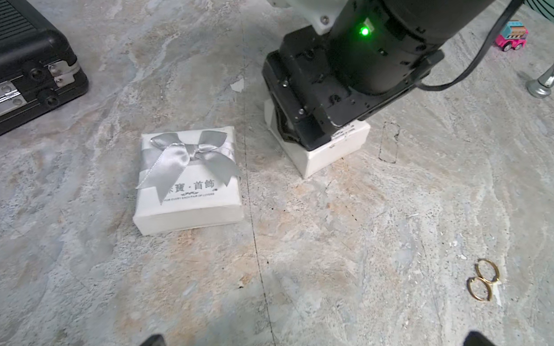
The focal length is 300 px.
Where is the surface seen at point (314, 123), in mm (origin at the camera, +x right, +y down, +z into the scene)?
(28, -33, 212)

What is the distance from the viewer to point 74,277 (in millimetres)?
238

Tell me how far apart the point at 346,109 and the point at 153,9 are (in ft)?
1.120

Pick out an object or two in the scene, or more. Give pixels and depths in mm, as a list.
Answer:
- side box [189, 181]: 234 mm
- table [356, 222]: 265 mm

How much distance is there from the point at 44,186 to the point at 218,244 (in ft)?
0.500

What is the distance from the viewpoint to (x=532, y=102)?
0.362 m

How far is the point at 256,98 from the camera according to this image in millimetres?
339

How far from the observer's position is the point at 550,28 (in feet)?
1.514

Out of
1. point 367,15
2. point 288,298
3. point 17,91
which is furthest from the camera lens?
point 17,91

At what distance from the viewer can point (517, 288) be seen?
0.236m

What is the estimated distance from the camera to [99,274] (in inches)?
9.43

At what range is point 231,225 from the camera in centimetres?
26.1

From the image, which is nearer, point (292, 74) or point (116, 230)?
point (292, 74)

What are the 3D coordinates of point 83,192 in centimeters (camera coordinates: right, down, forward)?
(-15.9, 1.5, 27.4)

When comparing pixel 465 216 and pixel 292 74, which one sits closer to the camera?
pixel 292 74

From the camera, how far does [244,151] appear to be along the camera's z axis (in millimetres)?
300

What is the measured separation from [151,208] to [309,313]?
0.136 m

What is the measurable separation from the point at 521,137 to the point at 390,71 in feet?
0.933
